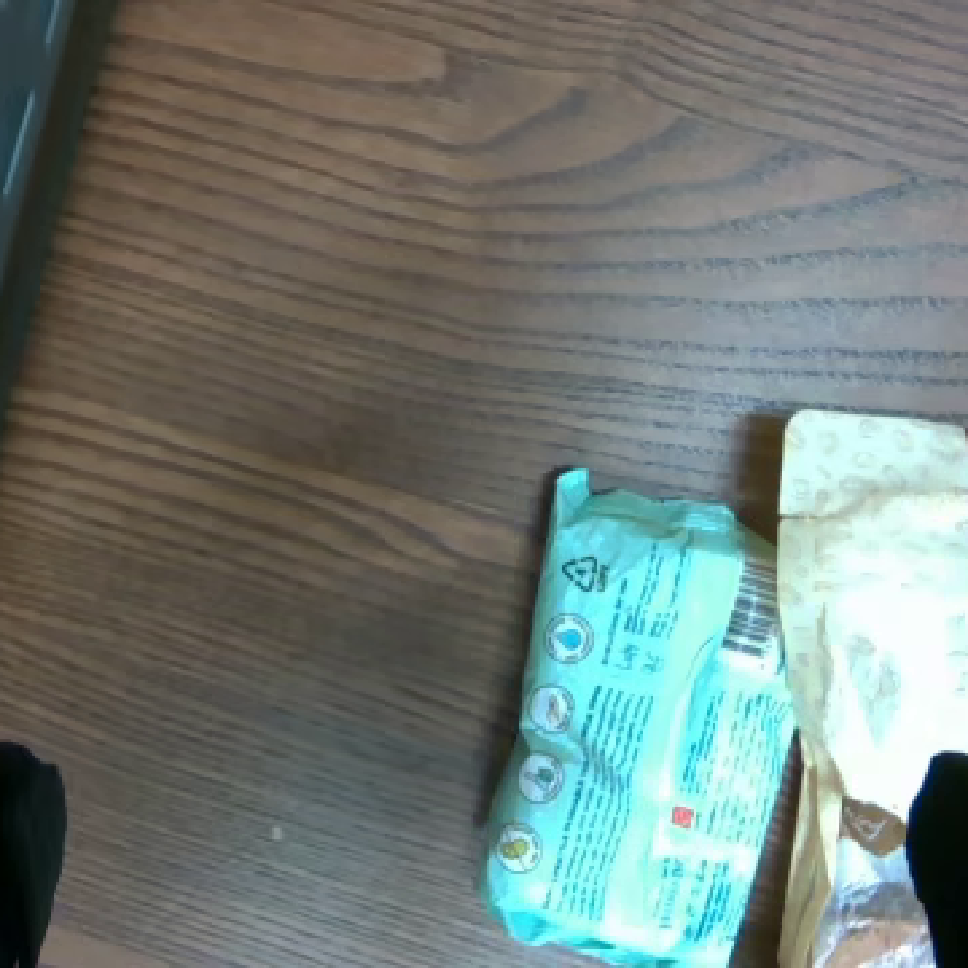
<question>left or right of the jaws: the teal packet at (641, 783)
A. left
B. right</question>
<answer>B</answer>
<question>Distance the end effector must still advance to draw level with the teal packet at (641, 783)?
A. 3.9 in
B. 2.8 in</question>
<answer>A</answer>
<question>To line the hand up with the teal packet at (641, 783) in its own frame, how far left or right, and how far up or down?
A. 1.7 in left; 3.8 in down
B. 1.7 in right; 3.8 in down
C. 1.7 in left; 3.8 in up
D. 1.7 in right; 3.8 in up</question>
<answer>B</answer>
